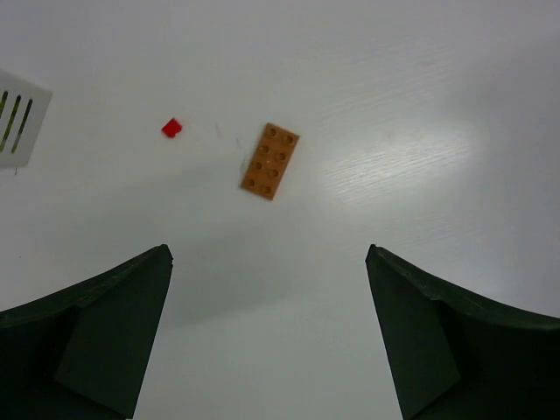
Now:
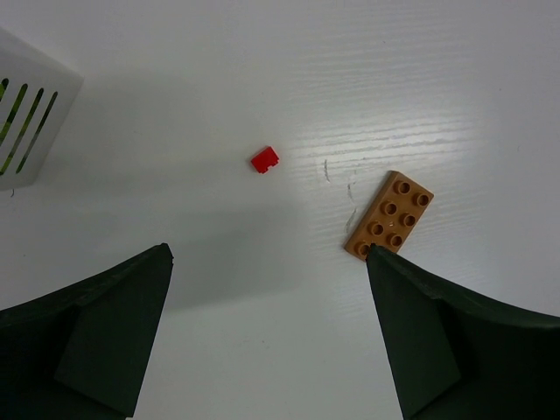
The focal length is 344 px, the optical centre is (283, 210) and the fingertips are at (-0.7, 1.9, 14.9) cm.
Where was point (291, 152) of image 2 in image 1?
[190, 121]
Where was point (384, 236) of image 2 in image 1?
[265, 172]
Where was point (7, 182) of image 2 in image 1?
[5, 158]
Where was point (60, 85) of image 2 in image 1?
[34, 95]
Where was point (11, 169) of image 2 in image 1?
[7, 148]
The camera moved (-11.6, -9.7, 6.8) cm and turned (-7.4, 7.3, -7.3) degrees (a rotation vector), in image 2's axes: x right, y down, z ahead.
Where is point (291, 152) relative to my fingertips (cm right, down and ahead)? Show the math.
Same point in image 1: (190, 121)
Lens distortion: small
Without the rotation = (190, 121) rotated by (7.4, -7.3, 7.3) degrees = (152, 51)
Parallax in x = 152 - 291 = -139 px
Pixels from centre = 152 - 283 = -131 px
Depth = (focal length * move right - pixels from centre * move ahead) / parallax = (344 * (-11.6) - (-131) * 6.8) / (-139) = (-3990.4 - (-890.8)) / (-139) = -3099.6 / (-139) = 22.3 cm
Right of the camera = (x - centre x) * depth / focal length = (291 - 283) * 22.3 / 344 = 0.5 cm
Down from the camera = (y - centre y) * depth / focal length = (152 - 210) * 22.3 / 344 = -3.8 cm
Offset = (right, down, depth) - fingertips = (0.5, -3.8, 22.3) - (-0.7, 1.9, 14.9) = (1.2, -5.7, 7.4) cm
Is that point where the fingertips would close? no
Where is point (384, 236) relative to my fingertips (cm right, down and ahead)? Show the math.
Same point in image 1: (265, 172)
Lens distortion: small
Without the rotation = (265, 172) rotated by (7.4, -7.3, 7.3) degrees = (228, 120)
Parallax in x = 228 - 384 = -156 px
Pixels from centre = 228 - 283 = -55 px
Depth = (focal length * move right - pixels from centre * move ahead) / parallax = (344 * (-11.6) - (-55) * 6.8) / (-156) = (-3990.4 - (-374)) / (-156) = -3616.4 / (-156) = 23.2 cm
Right of the camera = (x - centre x) * depth / focal length = (384 - 283) * 23.2 / 344 = 6.8 cm
Down from the camera = (y - centre y) * depth / focal length = (236 - 210) * 23.2 / 344 = 1.8 cm
Offset = (right, down, depth) - fingertips = (6.8, 1.8, 23.2) - (-0.7, 1.9, 14.9) = (7.5, -0.1, 8.3) cm
Is that point where the fingertips would close? no
